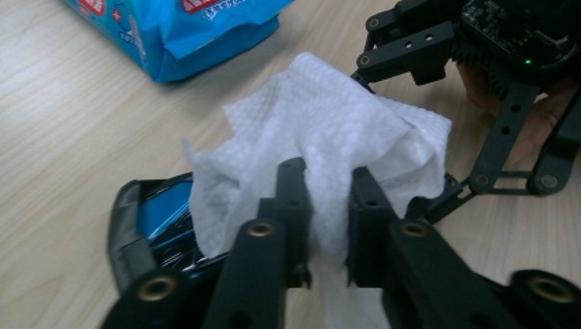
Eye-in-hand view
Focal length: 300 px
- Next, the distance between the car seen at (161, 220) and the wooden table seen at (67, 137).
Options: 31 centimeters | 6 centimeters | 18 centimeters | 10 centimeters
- 10 centimeters
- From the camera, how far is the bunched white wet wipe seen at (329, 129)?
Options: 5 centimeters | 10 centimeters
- 10 centimeters
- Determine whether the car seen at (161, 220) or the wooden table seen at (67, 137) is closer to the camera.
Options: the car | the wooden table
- the car
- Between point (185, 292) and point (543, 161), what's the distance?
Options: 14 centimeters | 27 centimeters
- 14 centimeters
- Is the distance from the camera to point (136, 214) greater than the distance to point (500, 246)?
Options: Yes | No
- No
